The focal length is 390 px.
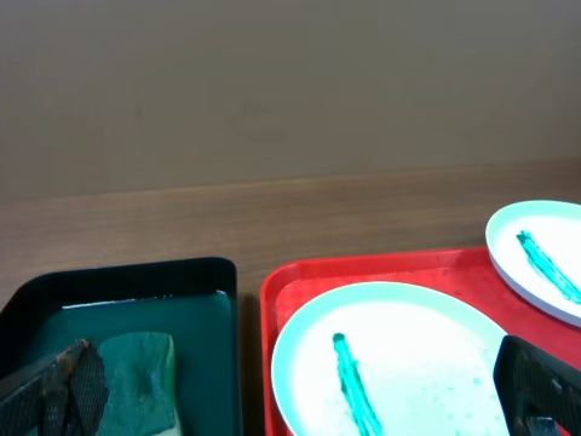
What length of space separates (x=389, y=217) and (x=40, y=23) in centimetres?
49.2

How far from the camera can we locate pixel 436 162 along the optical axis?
0.65m

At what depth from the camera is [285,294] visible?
377 mm

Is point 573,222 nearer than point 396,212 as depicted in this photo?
Yes

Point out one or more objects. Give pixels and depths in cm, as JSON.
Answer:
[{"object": "sponge", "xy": [136, 371], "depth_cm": 27.1}]

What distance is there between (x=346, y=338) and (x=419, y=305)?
7.4cm

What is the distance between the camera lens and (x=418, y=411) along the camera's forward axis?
0.867ft

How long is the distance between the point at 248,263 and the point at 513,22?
51.7 cm

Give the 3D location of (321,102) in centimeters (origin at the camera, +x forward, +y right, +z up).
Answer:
(57.6, 4.5, 16.9)

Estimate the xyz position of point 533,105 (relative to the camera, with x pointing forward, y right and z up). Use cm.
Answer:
(62.9, 39.8, 18.3)

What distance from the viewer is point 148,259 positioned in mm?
442

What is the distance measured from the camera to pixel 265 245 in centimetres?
46.1

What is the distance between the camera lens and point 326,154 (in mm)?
616

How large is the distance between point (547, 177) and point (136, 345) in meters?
0.64

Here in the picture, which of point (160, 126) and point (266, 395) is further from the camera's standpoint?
point (160, 126)

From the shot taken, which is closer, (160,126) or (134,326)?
(134,326)

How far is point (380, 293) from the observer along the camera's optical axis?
1.160ft

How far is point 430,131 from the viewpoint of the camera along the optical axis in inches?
24.57
